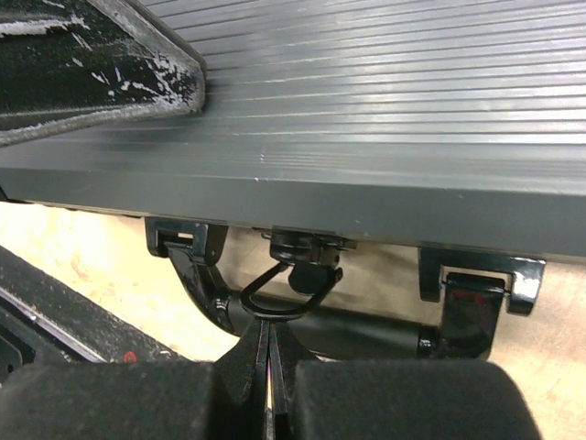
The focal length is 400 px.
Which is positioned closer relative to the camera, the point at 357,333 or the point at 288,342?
the point at 288,342

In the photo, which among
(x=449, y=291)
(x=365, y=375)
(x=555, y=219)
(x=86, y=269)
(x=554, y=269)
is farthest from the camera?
(x=86, y=269)

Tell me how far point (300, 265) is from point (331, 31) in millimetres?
93

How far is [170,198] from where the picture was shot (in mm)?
122

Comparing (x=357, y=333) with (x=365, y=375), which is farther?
(x=357, y=333)

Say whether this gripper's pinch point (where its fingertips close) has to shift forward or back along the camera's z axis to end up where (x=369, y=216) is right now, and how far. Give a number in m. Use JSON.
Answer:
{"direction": "back", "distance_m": 0.046}

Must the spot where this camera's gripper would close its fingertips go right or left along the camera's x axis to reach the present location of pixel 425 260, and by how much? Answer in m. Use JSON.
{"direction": "right", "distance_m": 0.053}

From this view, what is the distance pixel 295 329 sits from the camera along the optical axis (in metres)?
0.18

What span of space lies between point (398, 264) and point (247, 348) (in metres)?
0.10

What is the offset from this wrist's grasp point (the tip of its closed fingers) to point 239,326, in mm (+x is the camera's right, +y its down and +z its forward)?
(-17, 14, 46)

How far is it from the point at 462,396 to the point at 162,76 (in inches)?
3.81

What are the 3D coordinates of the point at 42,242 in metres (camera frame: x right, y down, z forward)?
(-0.184, 0.016, 0.281)

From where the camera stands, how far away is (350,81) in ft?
0.33

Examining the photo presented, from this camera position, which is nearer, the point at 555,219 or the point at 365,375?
the point at 365,375

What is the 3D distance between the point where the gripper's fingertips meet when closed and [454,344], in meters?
0.07

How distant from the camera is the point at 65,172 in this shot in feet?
0.44

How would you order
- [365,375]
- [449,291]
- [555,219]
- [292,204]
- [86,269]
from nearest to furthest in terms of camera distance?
1. [365,375]
2. [555,219]
3. [292,204]
4. [449,291]
5. [86,269]

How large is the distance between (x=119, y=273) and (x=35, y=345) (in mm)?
90

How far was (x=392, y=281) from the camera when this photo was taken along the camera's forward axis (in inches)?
7.32

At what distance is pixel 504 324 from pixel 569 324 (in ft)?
0.07

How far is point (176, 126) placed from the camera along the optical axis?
118mm

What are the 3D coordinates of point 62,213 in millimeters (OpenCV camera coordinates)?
(-165, -5, 275)

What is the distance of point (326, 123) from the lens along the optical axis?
3.95 inches

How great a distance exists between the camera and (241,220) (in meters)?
0.12

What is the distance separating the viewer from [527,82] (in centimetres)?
8.5

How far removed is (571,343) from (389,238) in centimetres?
11.1

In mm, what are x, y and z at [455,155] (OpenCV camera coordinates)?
(35, -14, 88)
